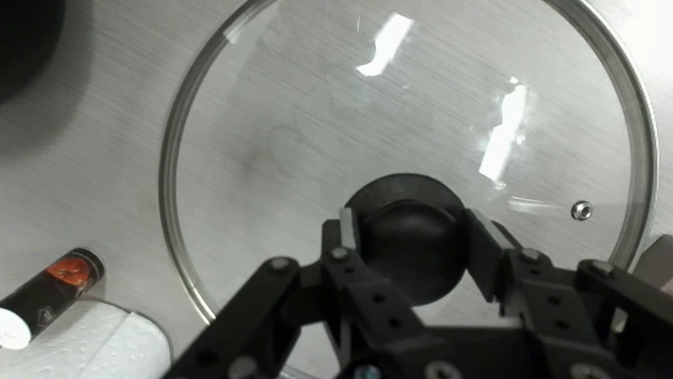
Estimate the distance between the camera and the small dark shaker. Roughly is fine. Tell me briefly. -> The small dark shaker sits about 0.34 m away.
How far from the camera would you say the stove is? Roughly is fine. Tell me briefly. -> I don't see the stove anywhere in the frame.
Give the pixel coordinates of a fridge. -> No fridge in view, so I can't say.
